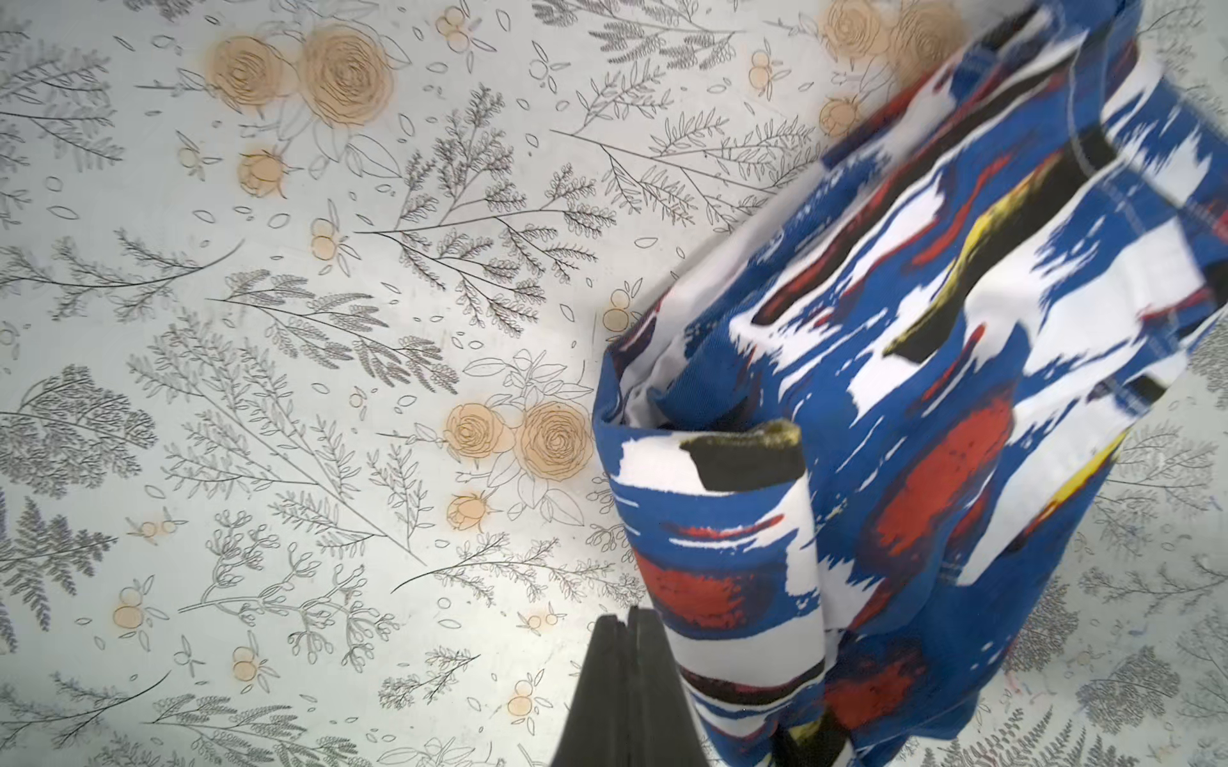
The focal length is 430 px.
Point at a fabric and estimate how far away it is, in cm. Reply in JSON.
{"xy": [876, 395], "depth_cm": 21.7}
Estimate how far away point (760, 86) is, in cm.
21.1
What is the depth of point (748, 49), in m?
0.208
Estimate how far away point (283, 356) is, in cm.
20.4
